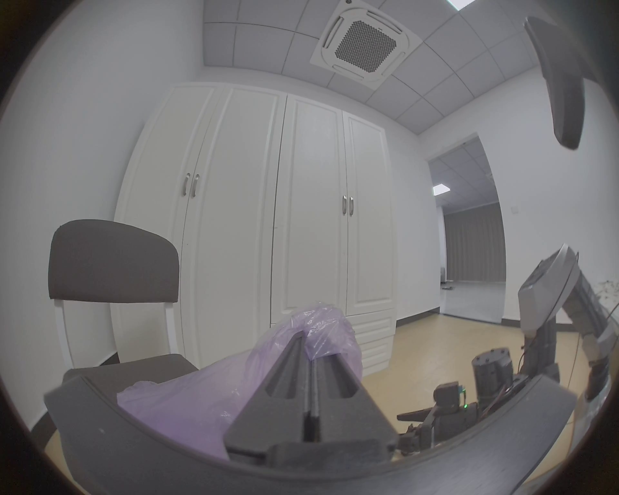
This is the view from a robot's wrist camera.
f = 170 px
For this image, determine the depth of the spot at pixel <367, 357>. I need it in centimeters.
around 88.0 cm

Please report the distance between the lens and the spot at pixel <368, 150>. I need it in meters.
around 1.006 m

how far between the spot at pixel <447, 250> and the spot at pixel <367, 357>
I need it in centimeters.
around 648.9 cm

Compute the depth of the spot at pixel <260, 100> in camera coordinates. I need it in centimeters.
around 76.9 cm

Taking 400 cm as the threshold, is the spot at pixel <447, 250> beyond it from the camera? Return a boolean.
true

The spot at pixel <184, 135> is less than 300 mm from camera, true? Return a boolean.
false

